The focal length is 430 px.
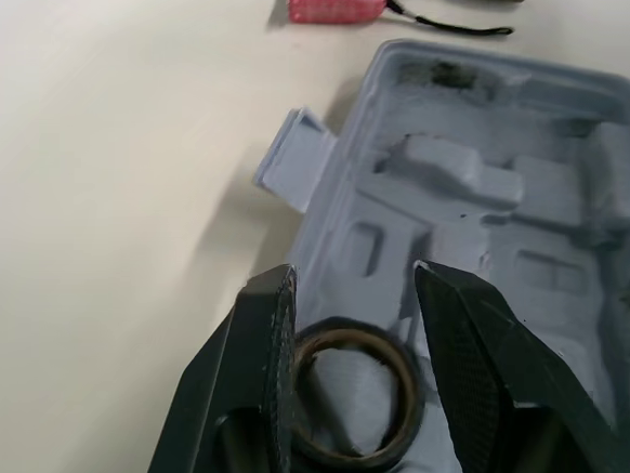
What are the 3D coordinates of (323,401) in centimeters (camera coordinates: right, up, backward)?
(0.2, -4.2, -10.8)

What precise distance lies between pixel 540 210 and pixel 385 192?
0.057m

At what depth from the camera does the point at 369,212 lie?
0.155m

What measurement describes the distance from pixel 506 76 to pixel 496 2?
0.340 ft

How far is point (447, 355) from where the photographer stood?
0.260 ft

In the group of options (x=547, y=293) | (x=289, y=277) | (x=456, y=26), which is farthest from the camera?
(x=456, y=26)

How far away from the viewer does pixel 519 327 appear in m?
0.069

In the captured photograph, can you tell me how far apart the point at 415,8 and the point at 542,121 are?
0.116 m

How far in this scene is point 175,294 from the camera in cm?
15.2

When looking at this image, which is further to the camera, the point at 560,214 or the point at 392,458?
the point at 560,214

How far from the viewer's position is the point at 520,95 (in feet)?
0.623

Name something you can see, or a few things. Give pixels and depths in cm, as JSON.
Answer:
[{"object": "black tape roll", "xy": [349, 398], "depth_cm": 10.8}]

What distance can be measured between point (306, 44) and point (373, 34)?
0.129 feet

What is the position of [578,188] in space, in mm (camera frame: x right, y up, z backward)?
(101, 18, -161)

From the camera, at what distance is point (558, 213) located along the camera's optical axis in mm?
154

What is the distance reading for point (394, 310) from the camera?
129 mm

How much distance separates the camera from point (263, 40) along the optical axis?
0.786 feet

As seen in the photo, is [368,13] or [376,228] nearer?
[376,228]
